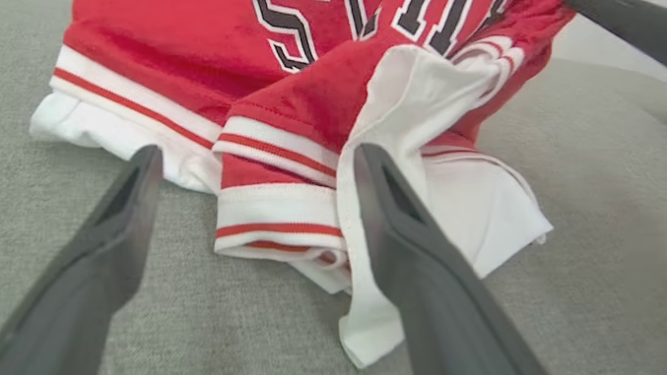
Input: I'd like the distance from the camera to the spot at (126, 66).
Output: 7.2 in
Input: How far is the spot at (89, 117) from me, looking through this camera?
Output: 7.0 in
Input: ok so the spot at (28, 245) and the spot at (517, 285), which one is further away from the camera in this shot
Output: The spot at (517, 285)
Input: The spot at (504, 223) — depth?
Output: 8.4 in
